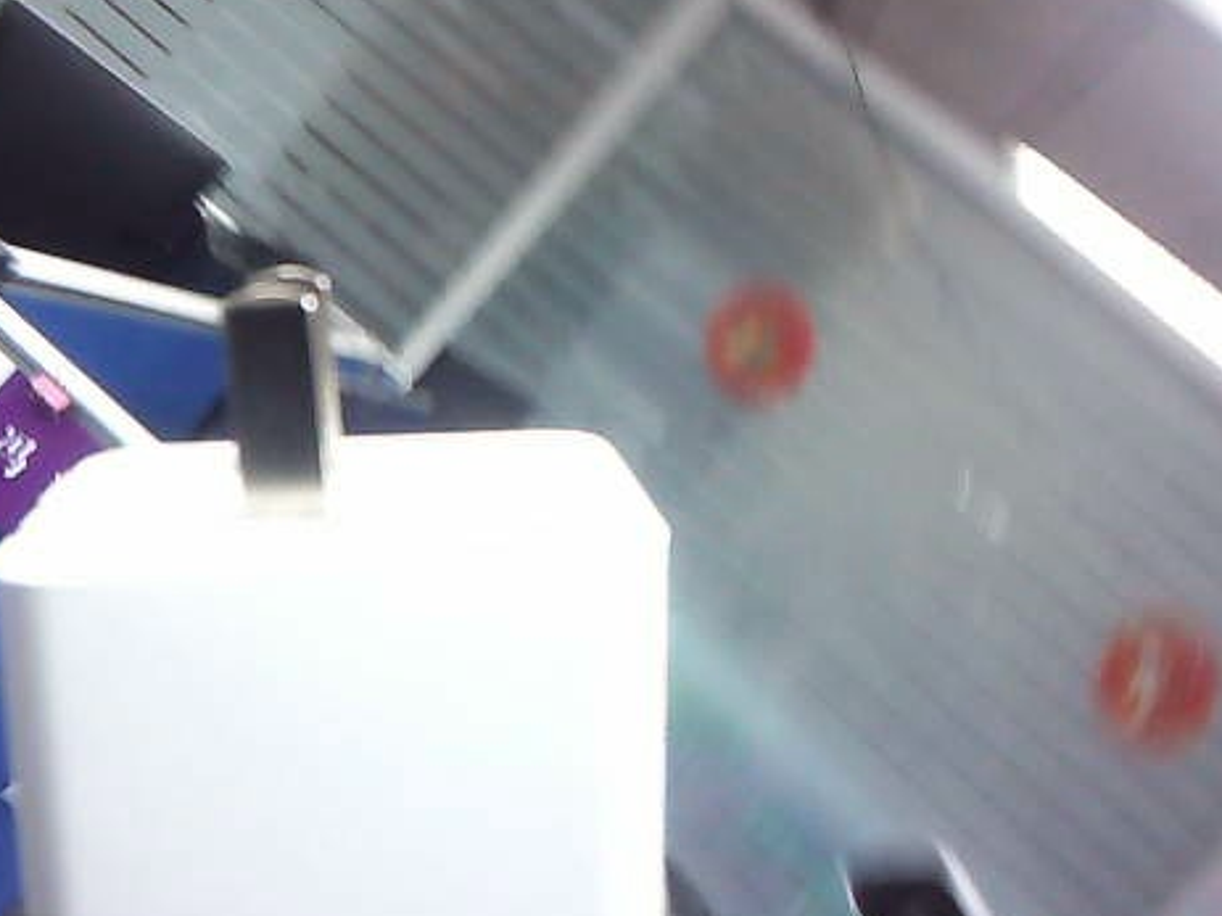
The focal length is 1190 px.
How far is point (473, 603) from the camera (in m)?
0.084
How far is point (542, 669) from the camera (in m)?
0.085
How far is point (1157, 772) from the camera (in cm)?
150.0
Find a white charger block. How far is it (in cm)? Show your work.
Pixel: (341, 753)
Edges: (9, 724), (663, 724)
Apparent size = 663 - 9 = 654 px
Real size: about 4.8 cm
Depth = focal length * real size / apparent size = 1190 * 4.8 / 654 = 8.7 cm
